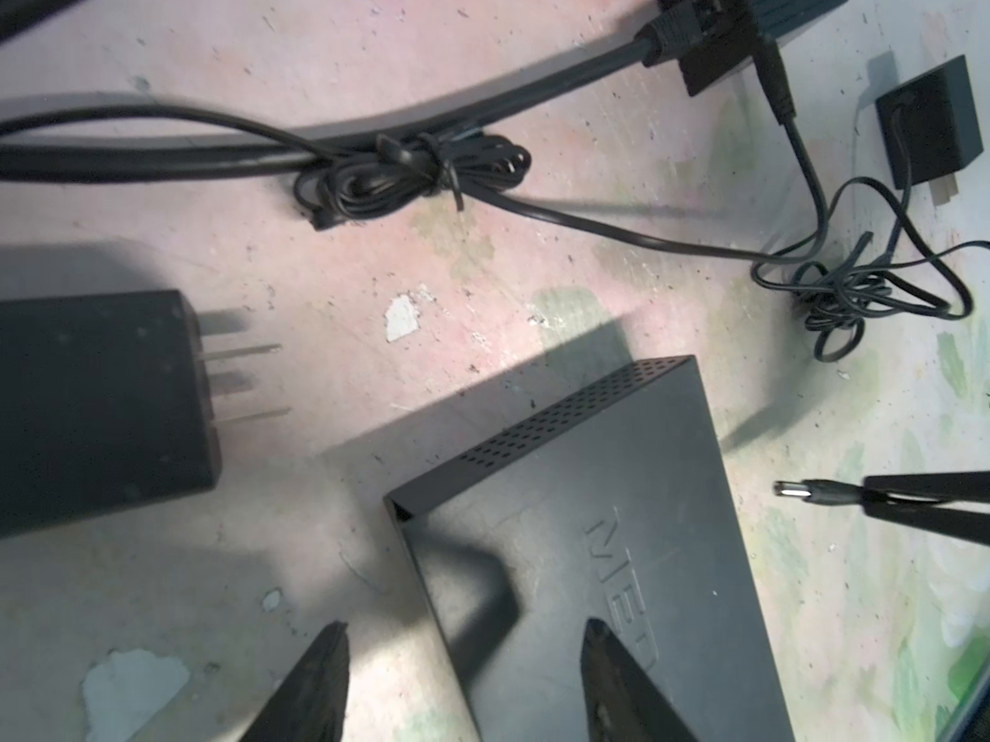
Prompt: Tell me how the hand must move, in its own frame, to be at the black power adapter seen at (x=22, y=420).
Response: left 7.0 centimetres, up 5.1 centimetres, back 0.0 centimetres

Prompt: How much up or down, in gripper terms, separates the jaws' aim from the small black adapter seen at (x=928, y=122)?
Response: up 9.9 centimetres

Prompt: distance left right from fingers to the small black adapter seen at (x=928, y=122)?
Response: right 24.2 centimetres

